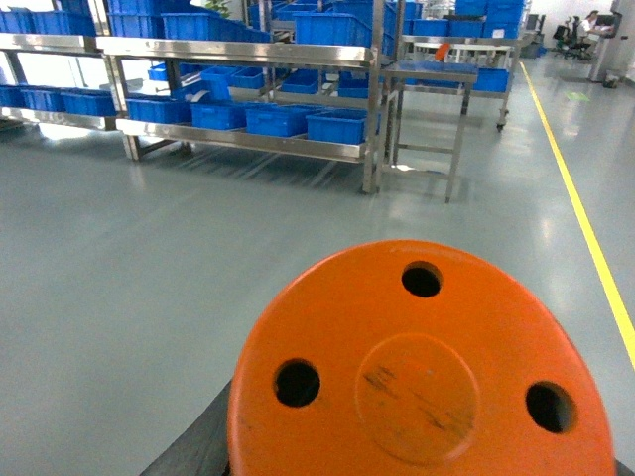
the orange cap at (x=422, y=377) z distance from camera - 7.4 cm
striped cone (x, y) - No striped cone in view
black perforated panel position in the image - Not in this picture
